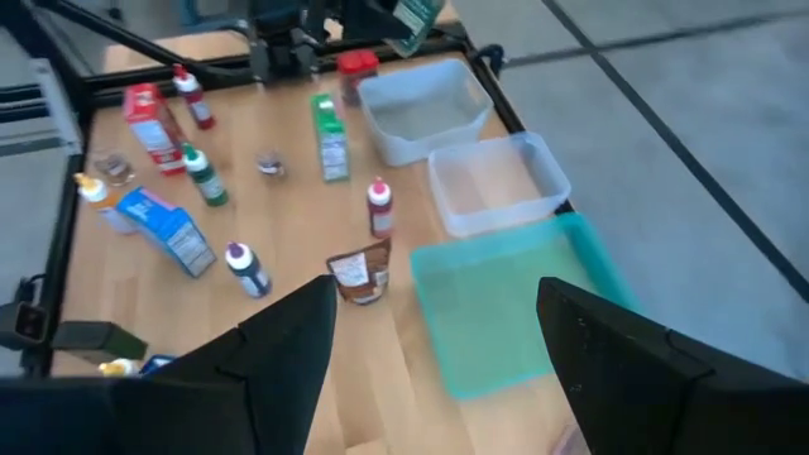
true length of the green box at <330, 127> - 13.2 cm
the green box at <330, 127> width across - 4.2 cm
